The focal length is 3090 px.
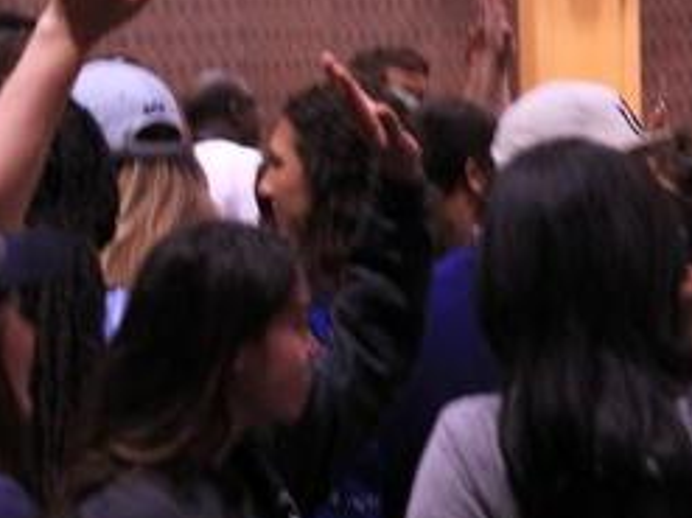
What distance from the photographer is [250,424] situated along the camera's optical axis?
10.7 feet

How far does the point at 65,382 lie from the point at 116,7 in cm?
46

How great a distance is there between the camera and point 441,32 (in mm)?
9565

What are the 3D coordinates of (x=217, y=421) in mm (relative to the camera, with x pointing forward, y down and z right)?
(3187, 167, -133)

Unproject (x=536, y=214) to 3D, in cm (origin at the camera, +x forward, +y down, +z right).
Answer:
(262, -4, 16)

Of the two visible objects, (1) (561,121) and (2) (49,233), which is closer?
(2) (49,233)

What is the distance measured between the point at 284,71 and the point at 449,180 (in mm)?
4306

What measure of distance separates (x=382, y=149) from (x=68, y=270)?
55cm

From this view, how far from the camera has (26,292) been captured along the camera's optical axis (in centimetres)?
323

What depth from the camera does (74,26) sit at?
302 cm

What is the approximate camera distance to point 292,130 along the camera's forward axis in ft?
14.1

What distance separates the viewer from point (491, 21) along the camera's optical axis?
23.0ft

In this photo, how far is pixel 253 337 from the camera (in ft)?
10.5

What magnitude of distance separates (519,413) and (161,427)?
0.68 metres

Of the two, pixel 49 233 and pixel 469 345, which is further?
pixel 469 345

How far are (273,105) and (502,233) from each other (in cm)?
653

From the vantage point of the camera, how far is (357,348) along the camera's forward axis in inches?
145

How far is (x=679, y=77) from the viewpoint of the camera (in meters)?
10.2

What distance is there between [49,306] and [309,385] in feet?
1.18

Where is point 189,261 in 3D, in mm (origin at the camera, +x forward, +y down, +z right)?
(3215, 3, -163)
